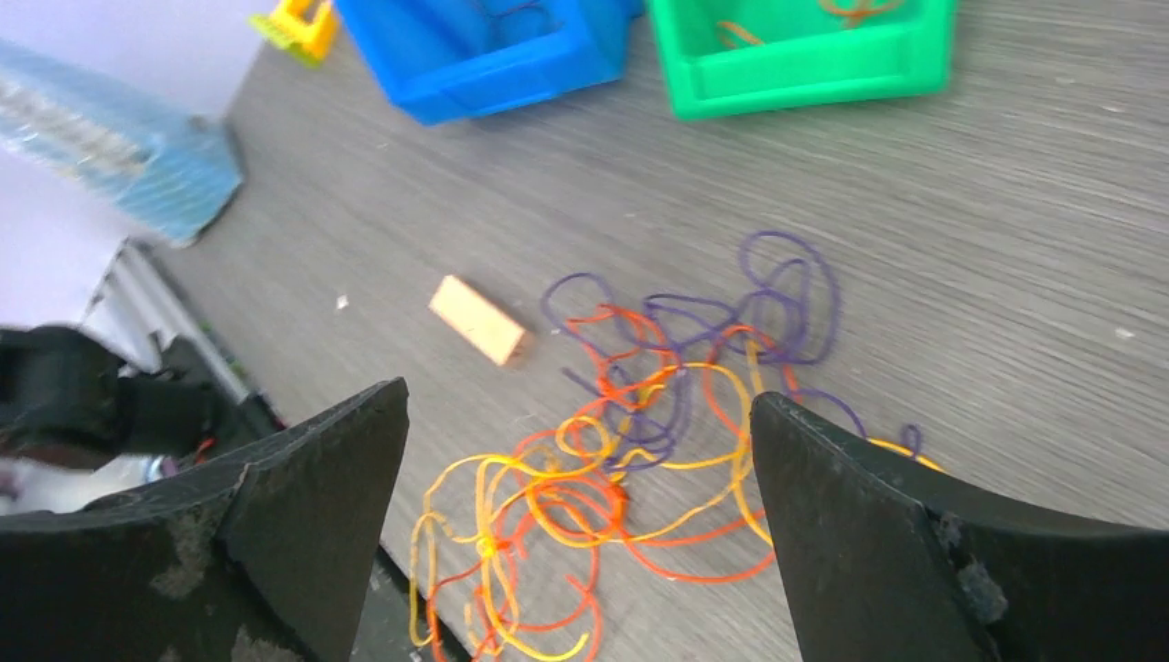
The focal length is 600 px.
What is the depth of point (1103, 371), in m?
0.217
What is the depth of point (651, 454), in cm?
29.8
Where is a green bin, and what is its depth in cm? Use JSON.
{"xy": [757, 54], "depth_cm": 26.8}
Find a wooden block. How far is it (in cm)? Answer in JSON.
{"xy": [473, 316], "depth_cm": 35.8}
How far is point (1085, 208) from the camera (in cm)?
23.0
